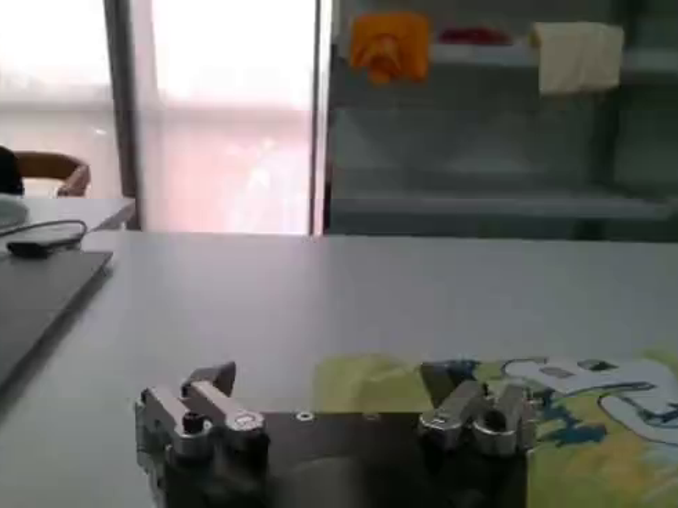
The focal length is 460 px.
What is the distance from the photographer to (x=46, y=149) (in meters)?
1.636

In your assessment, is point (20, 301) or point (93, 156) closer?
point (20, 301)

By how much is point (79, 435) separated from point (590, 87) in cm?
126.6

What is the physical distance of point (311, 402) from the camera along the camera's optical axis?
28.4cm

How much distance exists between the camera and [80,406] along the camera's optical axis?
0.261 m

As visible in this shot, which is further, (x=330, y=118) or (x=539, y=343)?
(x=330, y=118)

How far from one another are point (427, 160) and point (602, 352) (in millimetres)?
1222

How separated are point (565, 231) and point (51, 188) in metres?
1.828

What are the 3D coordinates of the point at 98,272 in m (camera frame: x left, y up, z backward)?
(0.244, -0.019, -0.444)

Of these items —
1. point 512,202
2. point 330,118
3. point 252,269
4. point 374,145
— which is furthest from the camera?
point 374,145

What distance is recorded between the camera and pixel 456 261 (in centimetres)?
55.0

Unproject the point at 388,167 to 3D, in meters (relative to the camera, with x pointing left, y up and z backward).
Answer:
(-0.160, 0.283, -1.520)

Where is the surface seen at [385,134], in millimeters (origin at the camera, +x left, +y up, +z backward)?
(-147, 383, -1485)

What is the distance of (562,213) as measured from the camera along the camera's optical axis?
1.217 m

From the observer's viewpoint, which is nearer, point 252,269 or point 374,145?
point 252,269

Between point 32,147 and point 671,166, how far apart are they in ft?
7.052

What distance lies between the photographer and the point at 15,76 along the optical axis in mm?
1551

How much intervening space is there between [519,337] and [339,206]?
818mm

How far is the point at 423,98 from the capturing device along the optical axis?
4.788 ft

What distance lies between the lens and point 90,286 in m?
0.419

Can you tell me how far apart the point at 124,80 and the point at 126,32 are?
6.28 inches

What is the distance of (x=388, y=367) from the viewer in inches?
12.43

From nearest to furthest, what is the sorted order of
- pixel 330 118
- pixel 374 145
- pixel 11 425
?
1. pixel 11 425
2. pixel 330 118
3. pixel 374 145
